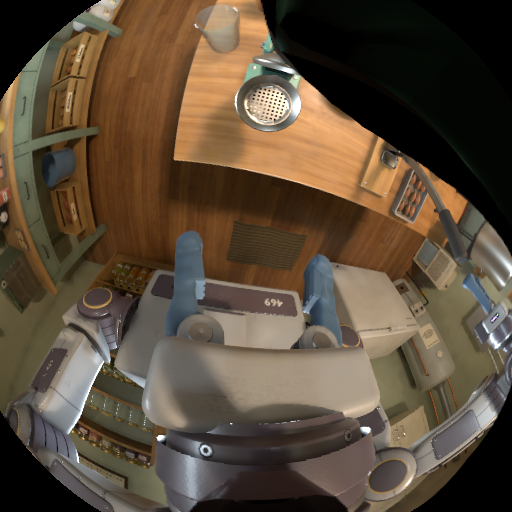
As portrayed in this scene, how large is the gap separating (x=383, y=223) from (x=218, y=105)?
67.17 inches

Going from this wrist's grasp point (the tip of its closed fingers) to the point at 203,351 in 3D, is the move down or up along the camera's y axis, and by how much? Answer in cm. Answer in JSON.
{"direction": "down", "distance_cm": 2.6}

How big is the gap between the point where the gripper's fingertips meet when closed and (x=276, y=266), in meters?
1.550

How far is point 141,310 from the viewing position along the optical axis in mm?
238

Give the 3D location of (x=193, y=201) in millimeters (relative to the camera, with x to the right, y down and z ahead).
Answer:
(-473, -413, 1268)

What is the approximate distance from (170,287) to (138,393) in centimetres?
127.6

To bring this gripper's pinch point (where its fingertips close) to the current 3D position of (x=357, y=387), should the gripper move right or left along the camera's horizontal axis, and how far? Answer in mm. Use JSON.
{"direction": "right", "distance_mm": 31}

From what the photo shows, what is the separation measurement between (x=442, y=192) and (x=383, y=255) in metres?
1.472

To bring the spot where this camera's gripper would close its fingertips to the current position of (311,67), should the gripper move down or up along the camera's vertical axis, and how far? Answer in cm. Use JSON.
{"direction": "up", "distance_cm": 5.8}

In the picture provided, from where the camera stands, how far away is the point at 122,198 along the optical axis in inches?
46.82

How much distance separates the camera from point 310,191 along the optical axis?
1.244m

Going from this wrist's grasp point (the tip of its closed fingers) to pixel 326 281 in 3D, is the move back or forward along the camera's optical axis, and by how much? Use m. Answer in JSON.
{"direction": "back", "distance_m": 0.018}

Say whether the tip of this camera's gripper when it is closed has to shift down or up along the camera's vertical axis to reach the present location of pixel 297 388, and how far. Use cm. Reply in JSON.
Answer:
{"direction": "down", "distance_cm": 3.5}

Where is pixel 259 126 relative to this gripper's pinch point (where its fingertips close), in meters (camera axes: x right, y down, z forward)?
(0.004, -0.175, 0.077)

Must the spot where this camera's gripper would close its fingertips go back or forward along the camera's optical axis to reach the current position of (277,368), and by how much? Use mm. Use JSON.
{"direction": "back", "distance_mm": 81}

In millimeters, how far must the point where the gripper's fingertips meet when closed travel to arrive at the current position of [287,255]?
1492

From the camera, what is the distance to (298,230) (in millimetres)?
1445

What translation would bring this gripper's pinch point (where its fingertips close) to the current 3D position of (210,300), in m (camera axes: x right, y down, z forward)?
(-0.077, 0.076, 0.169)

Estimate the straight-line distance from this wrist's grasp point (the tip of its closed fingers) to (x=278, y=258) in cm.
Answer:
149.7

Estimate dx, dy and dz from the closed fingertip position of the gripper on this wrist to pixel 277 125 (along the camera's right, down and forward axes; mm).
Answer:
(29, -179, 79)
